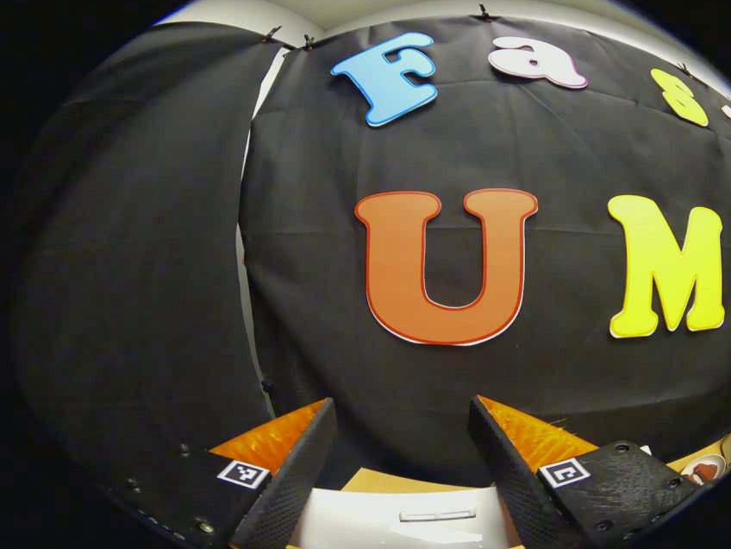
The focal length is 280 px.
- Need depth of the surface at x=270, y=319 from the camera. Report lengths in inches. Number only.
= 22.0
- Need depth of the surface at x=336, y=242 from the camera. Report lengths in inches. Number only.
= 19.8
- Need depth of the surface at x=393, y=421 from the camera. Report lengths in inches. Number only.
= 17.9
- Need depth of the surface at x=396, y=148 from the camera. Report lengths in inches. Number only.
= 18.3
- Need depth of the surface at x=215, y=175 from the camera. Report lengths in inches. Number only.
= 19.0
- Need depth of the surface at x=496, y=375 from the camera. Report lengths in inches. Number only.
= 15.3
